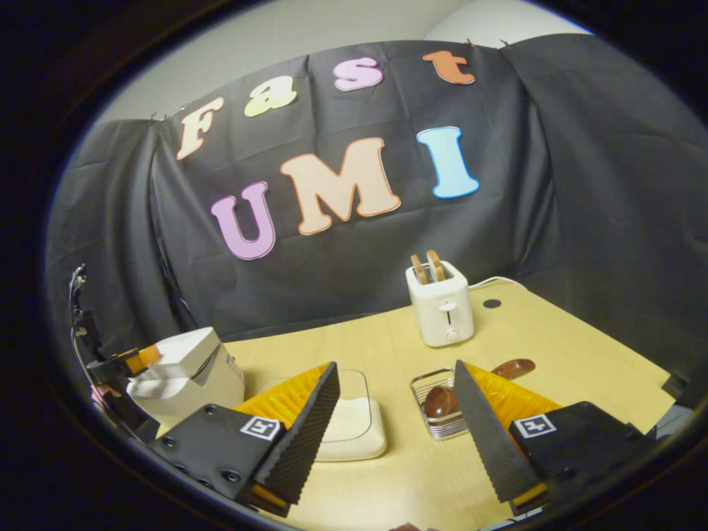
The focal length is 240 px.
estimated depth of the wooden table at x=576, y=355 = 28.2 cm
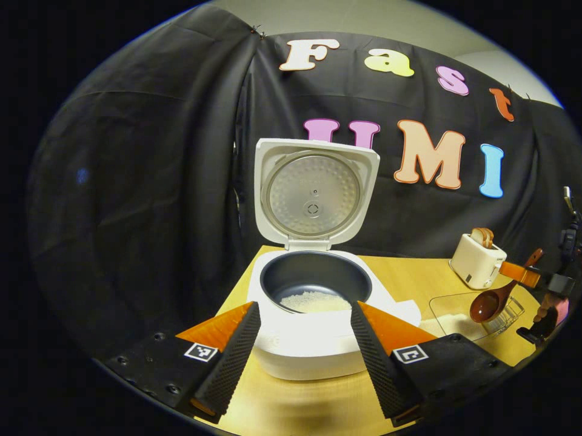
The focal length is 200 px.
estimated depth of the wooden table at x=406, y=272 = 54.9 cm
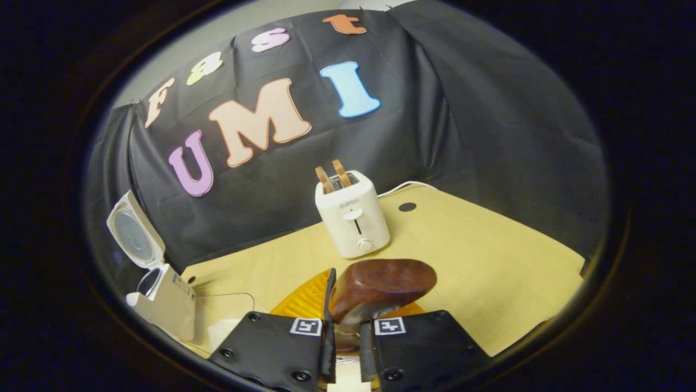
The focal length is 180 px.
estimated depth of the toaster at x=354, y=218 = 31.5 cm
